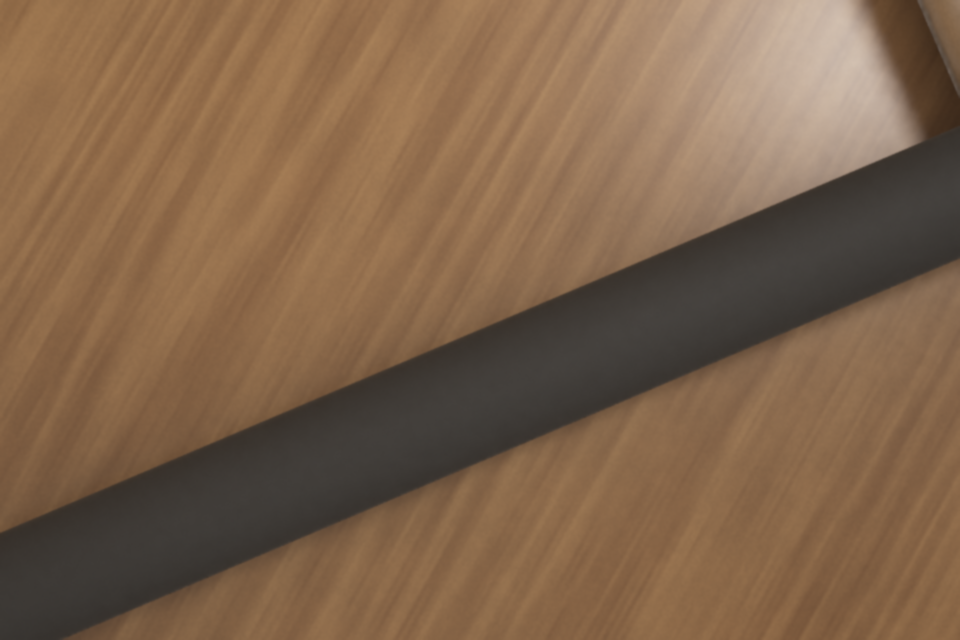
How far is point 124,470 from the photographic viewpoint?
0.737 feet

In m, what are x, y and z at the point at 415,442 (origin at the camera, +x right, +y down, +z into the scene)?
(-0.012, 0.024, 0.199)

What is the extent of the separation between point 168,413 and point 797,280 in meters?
0.13

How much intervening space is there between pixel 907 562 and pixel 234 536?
0.14 m

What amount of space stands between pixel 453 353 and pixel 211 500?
5.5cm

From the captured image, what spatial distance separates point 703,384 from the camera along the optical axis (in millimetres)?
225

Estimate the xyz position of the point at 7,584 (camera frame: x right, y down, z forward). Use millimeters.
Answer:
(-91, 51, 199)

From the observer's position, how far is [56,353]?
22.5cm

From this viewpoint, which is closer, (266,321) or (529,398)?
(529,398)

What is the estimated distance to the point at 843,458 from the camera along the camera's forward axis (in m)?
0.22

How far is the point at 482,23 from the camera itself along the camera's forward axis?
226mm

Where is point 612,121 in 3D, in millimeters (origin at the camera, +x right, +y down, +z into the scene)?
(29, -43, 225)

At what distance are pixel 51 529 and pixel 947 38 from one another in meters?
0.20

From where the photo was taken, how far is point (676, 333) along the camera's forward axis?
0.20 meters

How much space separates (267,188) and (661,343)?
0.300 ft

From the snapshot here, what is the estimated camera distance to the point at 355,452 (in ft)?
0.65

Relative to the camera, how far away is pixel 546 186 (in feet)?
0.74

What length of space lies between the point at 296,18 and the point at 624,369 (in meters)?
0.10

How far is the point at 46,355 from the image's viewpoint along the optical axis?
0.23 metres

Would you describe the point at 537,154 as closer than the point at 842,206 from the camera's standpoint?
No

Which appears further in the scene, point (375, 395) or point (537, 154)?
point (537, 154)
